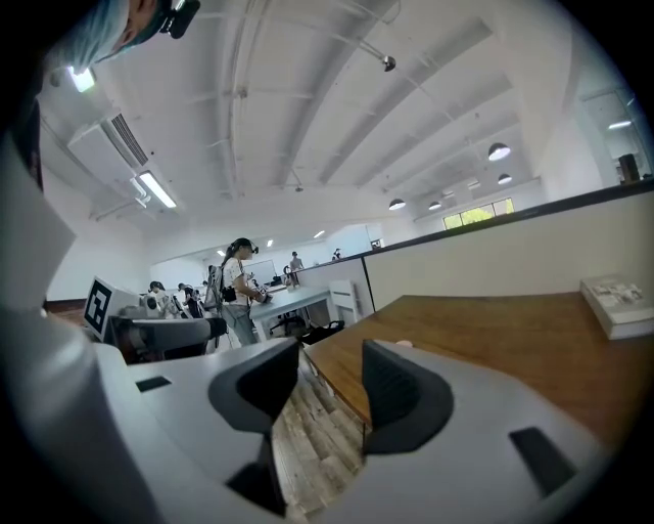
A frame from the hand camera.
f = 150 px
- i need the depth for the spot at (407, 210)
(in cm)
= 565
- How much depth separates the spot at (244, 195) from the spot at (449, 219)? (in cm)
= 105
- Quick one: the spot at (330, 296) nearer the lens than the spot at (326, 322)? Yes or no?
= Yes
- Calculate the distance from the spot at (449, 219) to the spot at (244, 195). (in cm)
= 689
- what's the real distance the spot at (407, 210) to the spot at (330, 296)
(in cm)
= 579
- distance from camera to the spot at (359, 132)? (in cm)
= 290
